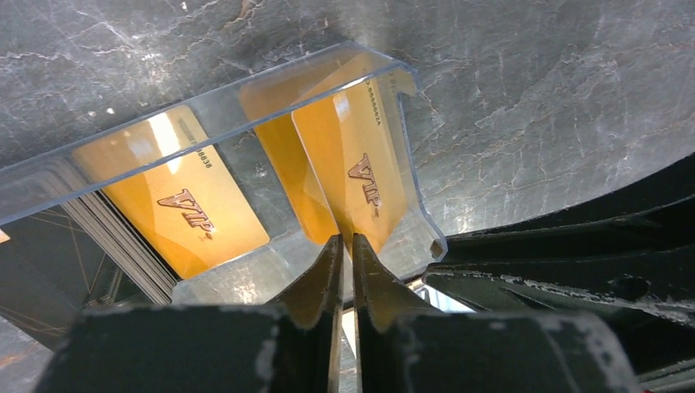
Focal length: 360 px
Input: What is the true 3D distance from the spot at pixel (343, 136) to the spot at pixel (217, 150)? Measure in cm. Number only.
Output: 6.9
Input: What is the true 3D distance from the spot at pixel (88, 251) to the spot at pixel (170, 76)? Measure in cm. Number only.
Output: 8.3
Input: What is the true 3D distance from the spot at pixel (322, 210) to the spot at pixel (447, 289)? Measure in cm. Number only.
Output: 6.8
Input: At what distance from the camera does the spot at pixel (525, 79) appear? Measure in cm. Number only.
Output: 20.2
